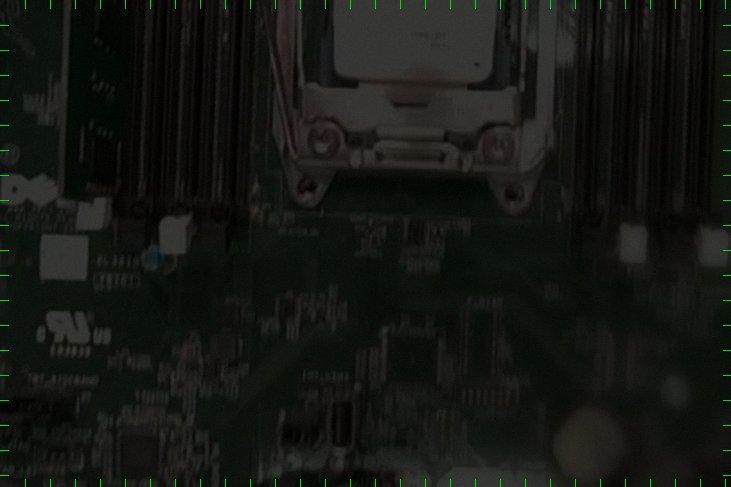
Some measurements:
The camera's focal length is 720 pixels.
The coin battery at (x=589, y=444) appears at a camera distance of nineteen centimetres.
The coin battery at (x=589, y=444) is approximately two centimetres in width.
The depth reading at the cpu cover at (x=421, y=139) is nineteen centimetres.
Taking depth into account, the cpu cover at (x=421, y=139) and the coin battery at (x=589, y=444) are nine centimetres apart.
